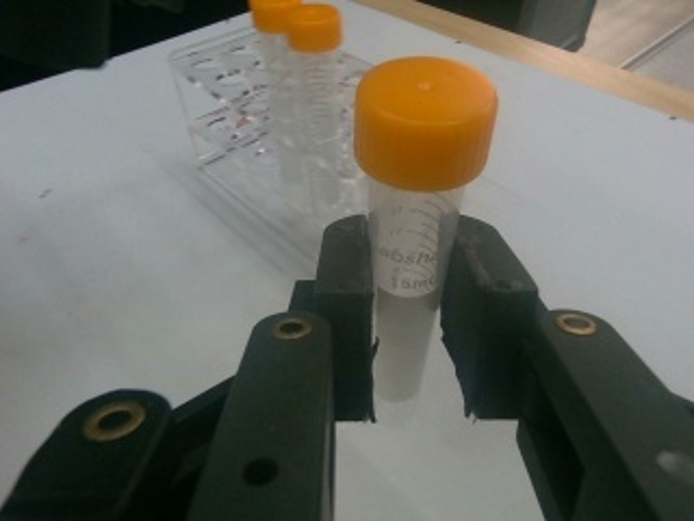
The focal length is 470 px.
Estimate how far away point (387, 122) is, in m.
0.055
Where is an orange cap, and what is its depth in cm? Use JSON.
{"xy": [426, 109], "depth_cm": 5.5}
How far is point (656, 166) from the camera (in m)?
0.315
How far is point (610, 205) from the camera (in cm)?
28.8
